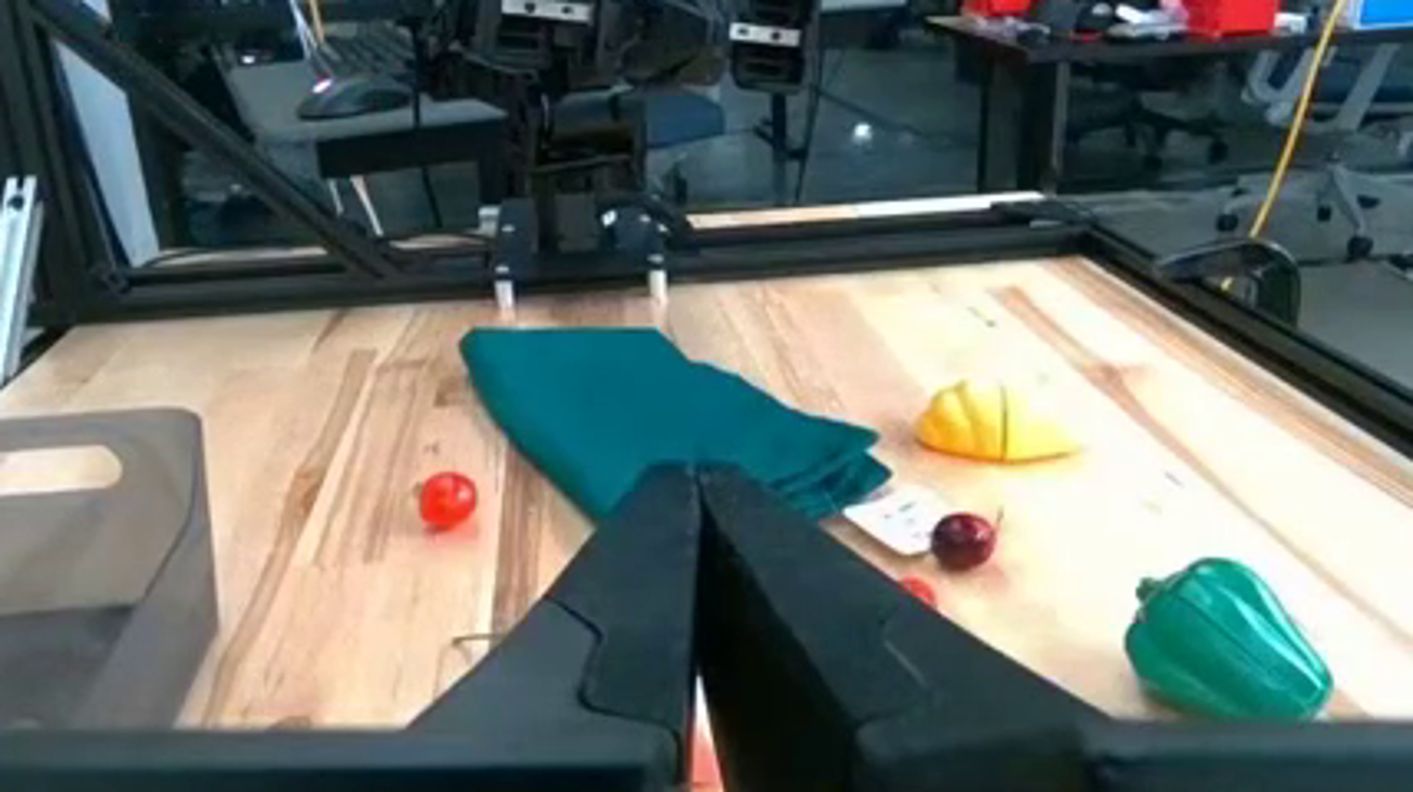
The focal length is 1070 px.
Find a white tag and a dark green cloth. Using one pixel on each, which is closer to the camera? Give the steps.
White tag: at (899, 516), depth ~ 44.9 cm
Dark green cloth: at (605, 404), depth ~ 55.8 cm
Depths: 44.9 < 55.8
Closer to the camera: white tag
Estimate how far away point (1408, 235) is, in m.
3.400
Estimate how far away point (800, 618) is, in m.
0.071
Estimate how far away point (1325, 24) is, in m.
2.431
